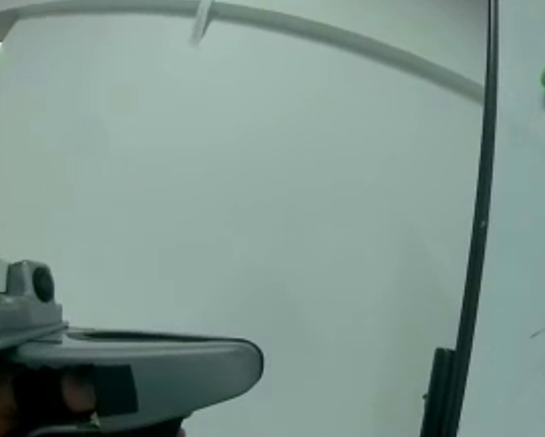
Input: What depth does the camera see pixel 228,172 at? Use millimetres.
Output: roughly 933 mm
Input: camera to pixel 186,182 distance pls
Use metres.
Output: roughly 0.933 m
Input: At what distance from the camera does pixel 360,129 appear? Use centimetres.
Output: roughly 96.0 cm
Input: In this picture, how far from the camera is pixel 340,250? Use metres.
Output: roughly 0.837 m
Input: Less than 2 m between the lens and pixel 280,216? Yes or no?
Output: yes
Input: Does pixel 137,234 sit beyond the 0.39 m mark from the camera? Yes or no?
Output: yes
